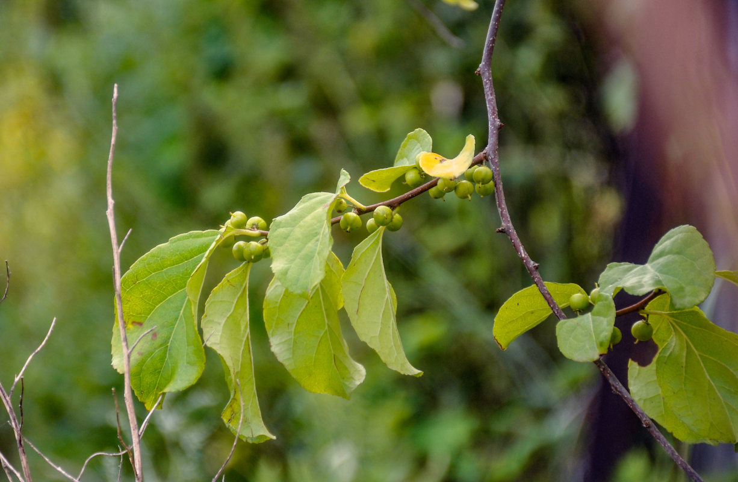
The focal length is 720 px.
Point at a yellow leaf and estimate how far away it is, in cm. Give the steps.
Location: (448, 164)
Edges: (422, 168), (473, 154)
Span in pixels = √((473 - 422)² + (168 - 154)²) = 53 px
True span ≈ 2.2 cm
Distance from the camera = focal length · true span / span in pixels = 720 · 2.2 / 53 = 29.9 cm
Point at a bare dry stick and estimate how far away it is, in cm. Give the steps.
Location: (117, 299)
Edges: (114, 86), (138, 479)
Span in pixels = √((138 - 114)² + (479 - 86)²) = 394 px
True span ≈ 17.0 cm
Distance from the camera = focal length · true span / span in pixels = 720 · 17.0 / 394 = 31.1 cm
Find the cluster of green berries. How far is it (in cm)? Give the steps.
Location: (466, 184)
Edges: (428, 193), (492, 178)
Span in pixels = √((492 - 428)² + (193 - 178)²) = 66 px
True span ≈ 3.0 cm
Distance from the camera = focal length · true span / span in pixels = 720 · 3.0 / 66 = 32.7 cm
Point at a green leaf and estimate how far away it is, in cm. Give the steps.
Location: (235, 351)
Edges: (225, 276), (250, 441)
Span in pixels = √((250 - 225)² + (441 - 276)²) = 167 px
True span ≈ 7.9 cm
Distance from the camera = focal length · true span / span in pixels = 720 · 7.9 / 167 = 34.1 cm
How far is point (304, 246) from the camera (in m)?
0.301
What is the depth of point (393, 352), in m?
0.326
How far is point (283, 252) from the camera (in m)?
0.301
